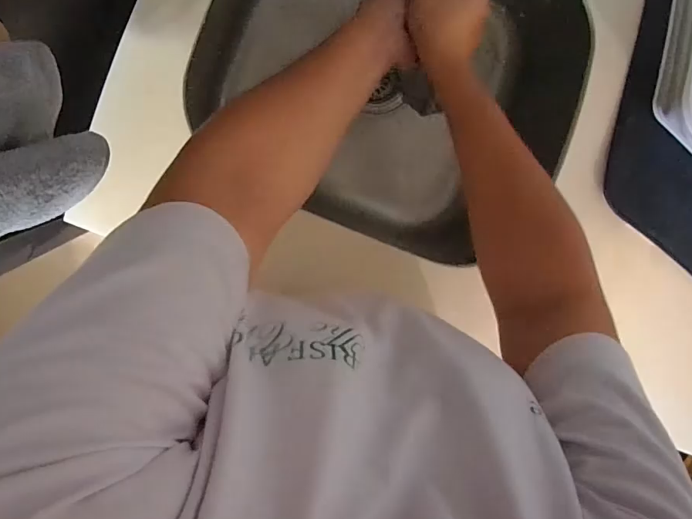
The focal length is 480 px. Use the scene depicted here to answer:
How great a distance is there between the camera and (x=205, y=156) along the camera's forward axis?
0.928ft

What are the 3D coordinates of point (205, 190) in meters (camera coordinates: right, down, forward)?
(-0.085, -0.043, 0.280)

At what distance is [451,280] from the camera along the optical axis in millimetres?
483

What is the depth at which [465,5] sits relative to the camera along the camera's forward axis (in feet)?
1.170

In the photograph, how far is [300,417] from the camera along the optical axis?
6.95 inches

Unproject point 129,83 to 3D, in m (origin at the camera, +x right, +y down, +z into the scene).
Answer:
(-0.192, -0.166, 0.384)

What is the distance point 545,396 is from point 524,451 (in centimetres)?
6.9

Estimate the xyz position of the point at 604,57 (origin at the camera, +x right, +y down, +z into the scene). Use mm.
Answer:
(294, -218, 433)

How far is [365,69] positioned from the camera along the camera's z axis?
35.7 cm

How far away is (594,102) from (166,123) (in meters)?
0.441

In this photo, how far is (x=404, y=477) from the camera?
0.637ft

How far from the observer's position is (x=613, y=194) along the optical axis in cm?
44.8

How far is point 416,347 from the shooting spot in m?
0.271

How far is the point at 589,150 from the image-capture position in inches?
18.02
